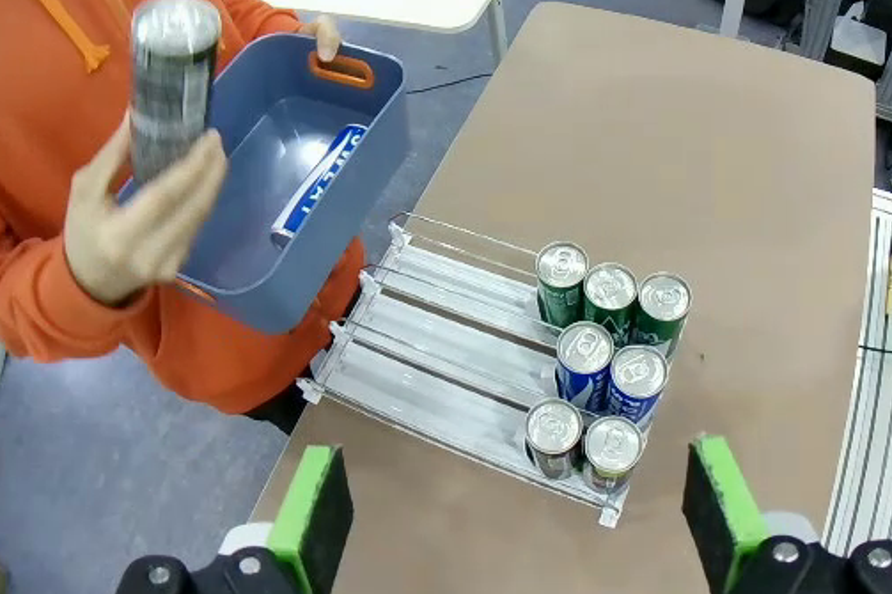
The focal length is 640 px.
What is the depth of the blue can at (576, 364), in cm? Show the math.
Real size ≈ 4.6 cm
Edge pixels: (558, 362), (609, 369)
Apparent size = √((609 - 558)² + (369 - 362)²) = 51 px
Depth = focal length · real size / apparent size = 640 · 4.6 / 51 = 57.7 cm
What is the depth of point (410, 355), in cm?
72.4
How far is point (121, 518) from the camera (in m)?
1.465
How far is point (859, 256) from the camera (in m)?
0.757
